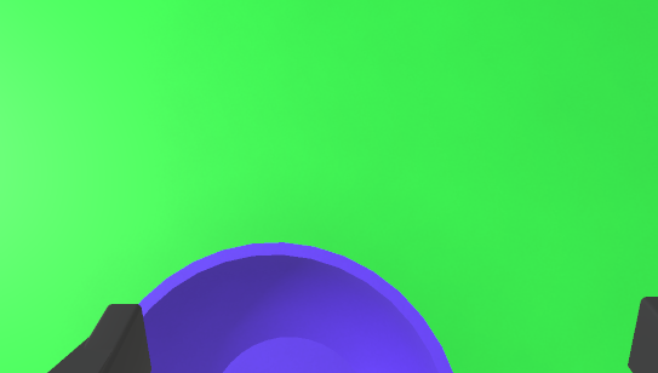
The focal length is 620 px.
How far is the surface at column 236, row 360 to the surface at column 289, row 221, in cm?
4.2 centimeters

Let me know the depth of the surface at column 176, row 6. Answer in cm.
20.4 centimeters

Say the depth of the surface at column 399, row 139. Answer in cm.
18.3 centimeters

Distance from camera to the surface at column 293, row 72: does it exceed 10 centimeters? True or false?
true

